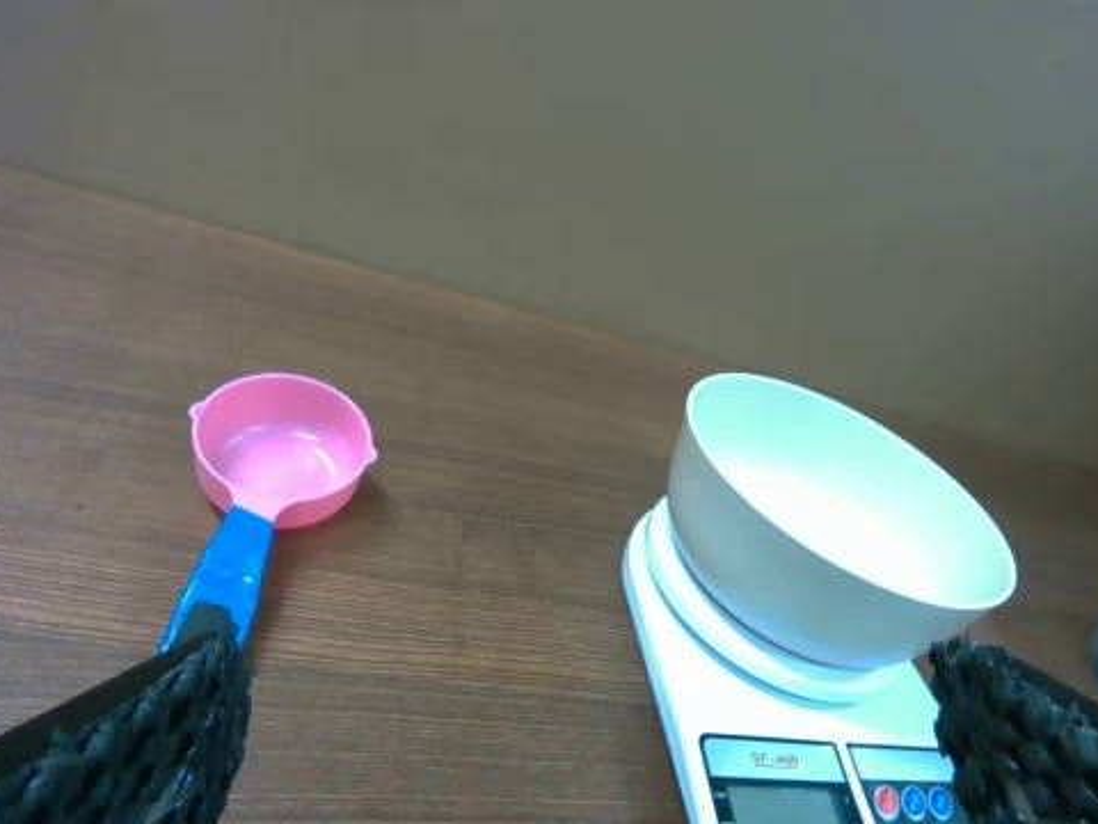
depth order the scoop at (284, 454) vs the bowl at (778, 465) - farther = the bowl
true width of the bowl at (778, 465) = 13 centimetres
